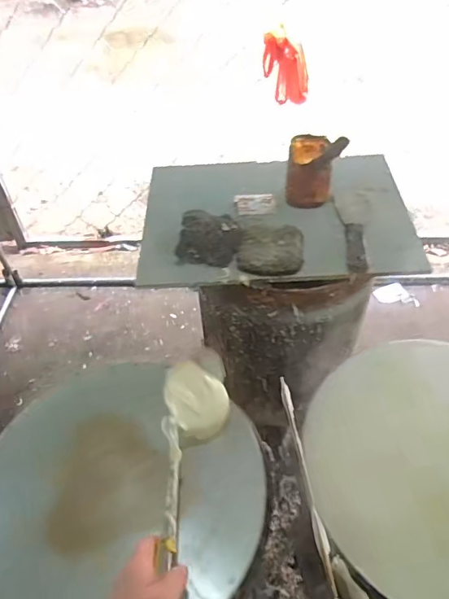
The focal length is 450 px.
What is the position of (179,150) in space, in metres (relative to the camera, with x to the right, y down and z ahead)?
(-0.235, -0.773, 2.361)

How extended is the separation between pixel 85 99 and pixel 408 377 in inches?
85.86

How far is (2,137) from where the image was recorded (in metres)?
2.186

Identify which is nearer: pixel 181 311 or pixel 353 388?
pixel 353 388

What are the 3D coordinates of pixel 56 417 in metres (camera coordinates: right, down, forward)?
(-0.253, 0.177, 0.684)

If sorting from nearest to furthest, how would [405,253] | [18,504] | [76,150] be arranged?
[18,504] < [405,253] < [76,150]

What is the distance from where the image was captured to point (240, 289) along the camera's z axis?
773 millimetres

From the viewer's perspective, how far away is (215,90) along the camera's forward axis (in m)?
2.107

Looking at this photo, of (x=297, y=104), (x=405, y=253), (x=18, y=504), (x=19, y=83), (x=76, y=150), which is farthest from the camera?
(x=76, y=150)

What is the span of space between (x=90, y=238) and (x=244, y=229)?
72.49 inches

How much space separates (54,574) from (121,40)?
212.4cm

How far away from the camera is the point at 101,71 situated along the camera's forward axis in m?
2.163

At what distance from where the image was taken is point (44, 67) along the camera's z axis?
2116mm

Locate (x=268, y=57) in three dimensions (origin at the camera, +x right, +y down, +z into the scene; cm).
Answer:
(17.0, -94.7, 177.5)

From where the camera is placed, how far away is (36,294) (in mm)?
2073

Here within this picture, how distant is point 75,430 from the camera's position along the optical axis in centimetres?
67.2

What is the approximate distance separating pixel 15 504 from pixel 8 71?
206.2cm

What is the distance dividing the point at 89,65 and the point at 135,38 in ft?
0.853

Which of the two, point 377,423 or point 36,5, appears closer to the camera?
point 377,423

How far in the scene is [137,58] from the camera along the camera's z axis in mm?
2126

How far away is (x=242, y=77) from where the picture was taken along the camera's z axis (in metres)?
1.992

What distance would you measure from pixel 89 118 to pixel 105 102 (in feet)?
0.425

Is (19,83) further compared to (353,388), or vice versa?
(19,83)
